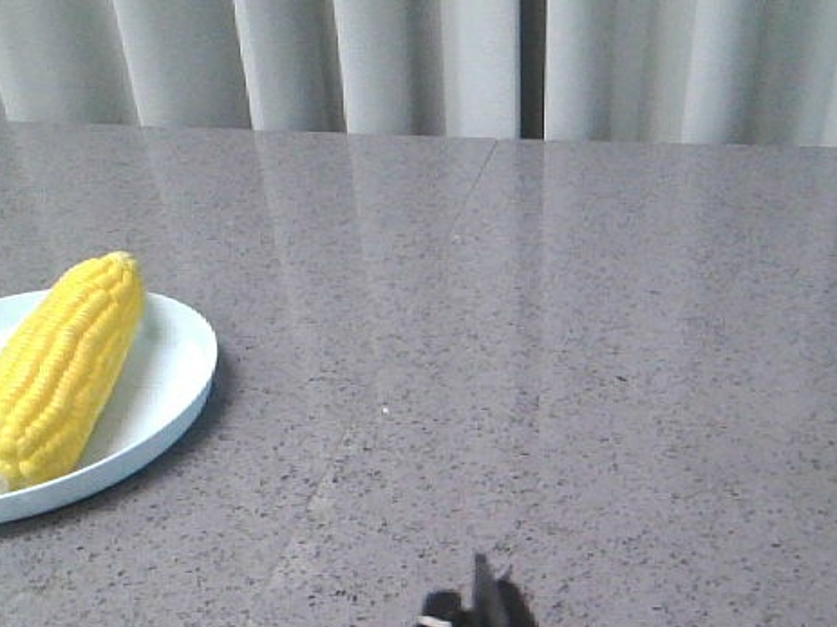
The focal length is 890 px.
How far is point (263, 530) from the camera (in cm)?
36.0
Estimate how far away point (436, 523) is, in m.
0.359
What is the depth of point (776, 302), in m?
0.500
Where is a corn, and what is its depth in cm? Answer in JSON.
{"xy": [18, 432], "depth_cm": 35.9}
